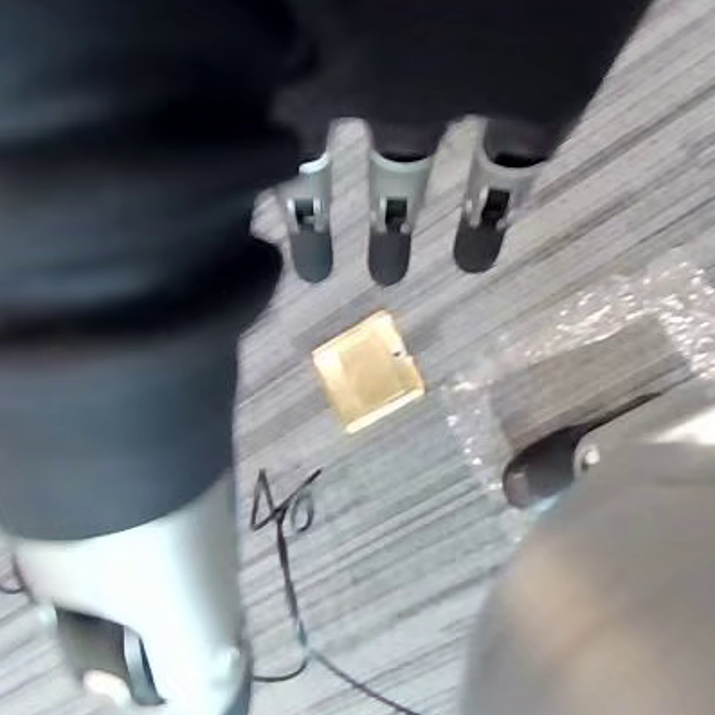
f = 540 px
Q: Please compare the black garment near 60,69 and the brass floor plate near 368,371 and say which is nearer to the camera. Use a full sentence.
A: In the depth comparison of the black garment near 60,69 and the brass floor plate near 368,371, the closer one is the black garment.
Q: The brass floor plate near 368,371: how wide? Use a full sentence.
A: The physical width of the brass floor plate near 368,371 comes out to 10.9 centimeters.
